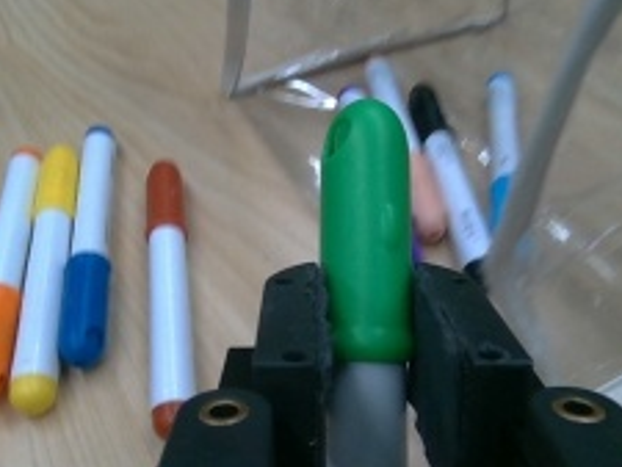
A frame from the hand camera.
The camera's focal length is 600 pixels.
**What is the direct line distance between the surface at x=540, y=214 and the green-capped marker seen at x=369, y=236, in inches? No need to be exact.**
7

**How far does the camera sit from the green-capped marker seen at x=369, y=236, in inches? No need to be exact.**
4

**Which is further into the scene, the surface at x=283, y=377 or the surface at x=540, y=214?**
surface at x=540, y=214

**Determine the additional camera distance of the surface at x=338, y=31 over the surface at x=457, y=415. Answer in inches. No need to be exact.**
12

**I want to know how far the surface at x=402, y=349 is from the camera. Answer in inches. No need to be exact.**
4

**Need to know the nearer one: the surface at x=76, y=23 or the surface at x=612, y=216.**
surface at x=612, y=216

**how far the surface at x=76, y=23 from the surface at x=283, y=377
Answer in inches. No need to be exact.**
15

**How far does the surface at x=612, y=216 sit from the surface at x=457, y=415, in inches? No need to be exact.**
9

